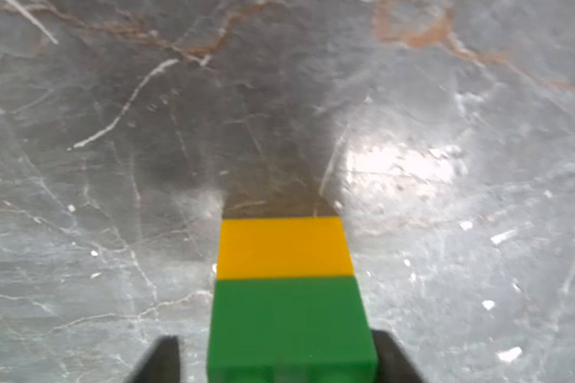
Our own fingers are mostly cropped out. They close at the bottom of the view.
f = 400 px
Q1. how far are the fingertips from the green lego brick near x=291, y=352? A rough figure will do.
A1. 0.02 metres from the fingertips.

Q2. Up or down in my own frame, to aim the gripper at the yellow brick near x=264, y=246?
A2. It's up.

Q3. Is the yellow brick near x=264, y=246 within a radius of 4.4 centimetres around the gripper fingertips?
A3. Yes.

